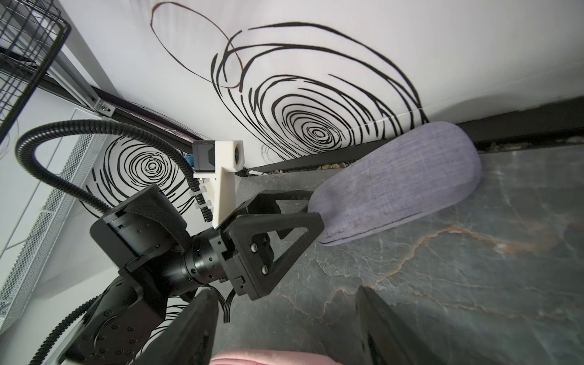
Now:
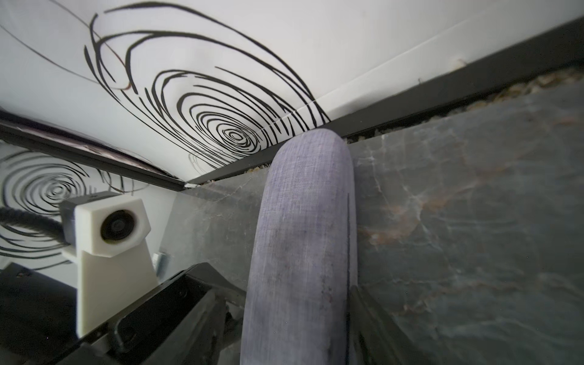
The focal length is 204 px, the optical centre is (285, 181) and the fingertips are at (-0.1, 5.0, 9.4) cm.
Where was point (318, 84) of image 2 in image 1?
[432, 94]
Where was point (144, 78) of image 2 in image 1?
[254, 80]
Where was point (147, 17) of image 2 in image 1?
[285, 34]
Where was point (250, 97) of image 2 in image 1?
[351, 101]
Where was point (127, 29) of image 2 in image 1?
[261, 42]
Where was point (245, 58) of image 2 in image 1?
[363, 69]
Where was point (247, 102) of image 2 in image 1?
[346, 105]
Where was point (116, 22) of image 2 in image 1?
[254, 37]
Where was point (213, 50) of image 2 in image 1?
[333, 61]
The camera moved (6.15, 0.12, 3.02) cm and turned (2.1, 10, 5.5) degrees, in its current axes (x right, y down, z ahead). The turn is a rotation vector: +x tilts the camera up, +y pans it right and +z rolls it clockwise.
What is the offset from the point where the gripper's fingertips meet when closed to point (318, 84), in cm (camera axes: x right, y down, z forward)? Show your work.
Match in image 1: (432, 94)
Lens distortion: small
With the camera's turn undone = (432, 94) rotated by (-2.1, -10, -5.5) degrees = (375, 100)
Shift in x = 375 - 318 = 57 px
Pixels from centre = 375 - 285 = 90 px
Depth = (focal length * move right - pixels from centre * move ahead) / shift = (204 * 6.15 - 90 * 3.02) / 57 = (1254.6 - 271.8) / 57 = 982.8 / 57 = 17.2 cm
Right of the camera ~ 2.9 cm
Down from the camera ~ -7.6 cm
From the fingertips = (right, down, depth) - fingertips = (2.9, -7.6, 17.2) - (-0.1, 5.0, 9.4) = (3.0, -12.6, 7.8) cm
If I closed now, would that point be between the fingertips? no
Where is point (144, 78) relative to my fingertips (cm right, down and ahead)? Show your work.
Match in image 1: (254, 80)
Lens distortion: small
With the camera's turn undone = (254, 80) rotated by (-2.1, -10, -5.5) degrees = (207, 90)
Shift in x = 207 - 144 = 63 px
Pixels from centre = 207 - 285 = -78 px
Depth = (focal length * move right - pixels from centre * move ahead) / shift = (204 * 6.15 - (-78) * 3.02) / 63 = (1254.6 - (-235.56)) / 63 = 1490.16 / 63 = 23.7 cm
Right of the camera ~ -16.3 cm
Down from the camera ~ -11.2 cm
From the fingertips = (right, down, depth) - fingertips = (-16.3, -11.2, 23.7) - (-0.1, 5.0, 9.4) = (-16.2, -16.2, 14.3) cm
If I closed now, would that point be between the fingertips? no
